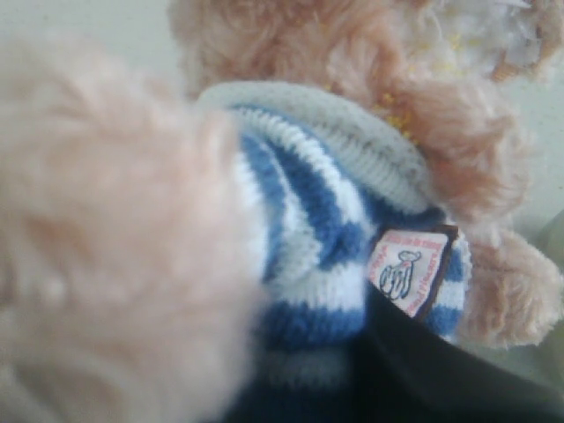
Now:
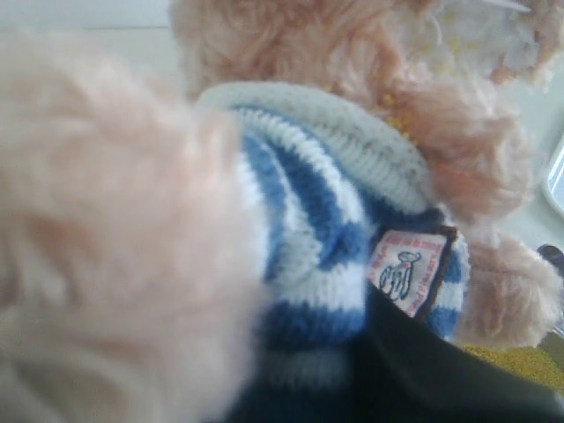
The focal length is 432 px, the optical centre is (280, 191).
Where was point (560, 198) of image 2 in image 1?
out of view
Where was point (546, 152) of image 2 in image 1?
out of view
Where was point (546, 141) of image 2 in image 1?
out of view
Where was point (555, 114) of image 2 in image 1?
out of view
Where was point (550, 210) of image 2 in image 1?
out of view
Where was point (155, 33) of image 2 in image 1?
out of view
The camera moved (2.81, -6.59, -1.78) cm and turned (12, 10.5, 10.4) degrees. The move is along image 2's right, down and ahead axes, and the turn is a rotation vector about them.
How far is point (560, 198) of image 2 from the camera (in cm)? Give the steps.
Same point in image 1: out of view, so can't triangulate
Depth ≈ 43.3 cm
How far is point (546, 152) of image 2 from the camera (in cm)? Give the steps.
Same point in image 1: out of view, so can't triangulate
Depth ≈ 46.4 cm
